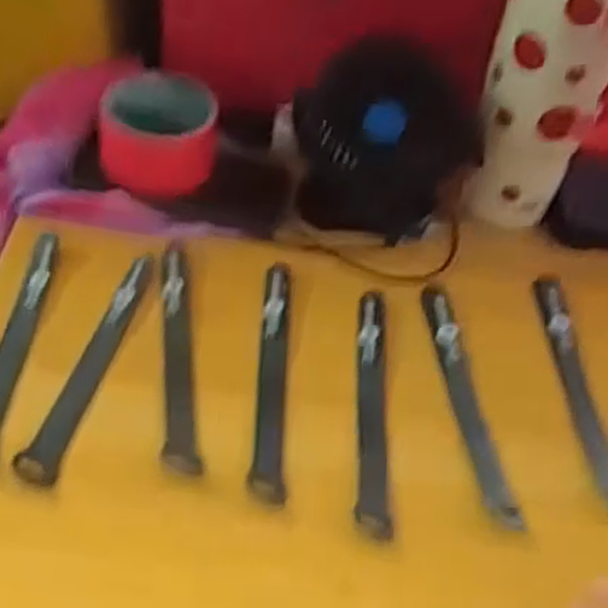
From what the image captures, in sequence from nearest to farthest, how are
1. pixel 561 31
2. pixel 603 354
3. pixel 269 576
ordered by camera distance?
pixel 269 576
pixel 561 31
pixel 603 354

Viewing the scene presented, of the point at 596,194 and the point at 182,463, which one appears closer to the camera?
the point at 182,463

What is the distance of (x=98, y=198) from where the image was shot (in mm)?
642

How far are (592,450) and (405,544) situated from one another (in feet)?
0.48

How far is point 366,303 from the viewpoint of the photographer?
607 mm

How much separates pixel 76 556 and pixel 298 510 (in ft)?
0.42

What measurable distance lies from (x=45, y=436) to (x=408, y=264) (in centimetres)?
29.2

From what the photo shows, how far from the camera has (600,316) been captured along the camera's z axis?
25.17 inches

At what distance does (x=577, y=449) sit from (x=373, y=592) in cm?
17.2

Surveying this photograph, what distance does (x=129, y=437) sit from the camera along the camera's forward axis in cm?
51.4

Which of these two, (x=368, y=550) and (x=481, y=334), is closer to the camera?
(x=368, y=550)

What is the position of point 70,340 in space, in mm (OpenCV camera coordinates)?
(-156, 25, 560)

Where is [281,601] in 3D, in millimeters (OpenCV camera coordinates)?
(-12, 165, 454)

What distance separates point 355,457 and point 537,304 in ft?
0.67

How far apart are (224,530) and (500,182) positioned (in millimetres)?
339

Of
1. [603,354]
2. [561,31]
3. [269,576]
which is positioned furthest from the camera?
[603,354]

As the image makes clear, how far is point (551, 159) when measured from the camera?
2.097ft

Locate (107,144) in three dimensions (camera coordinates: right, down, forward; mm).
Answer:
(-147, -119, 637)

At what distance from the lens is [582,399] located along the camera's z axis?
56.2 cm

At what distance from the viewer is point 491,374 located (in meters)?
0.58

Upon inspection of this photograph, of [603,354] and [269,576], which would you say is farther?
[603,354]

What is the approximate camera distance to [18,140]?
2.197 ft

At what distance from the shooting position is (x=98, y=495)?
0.49 metres
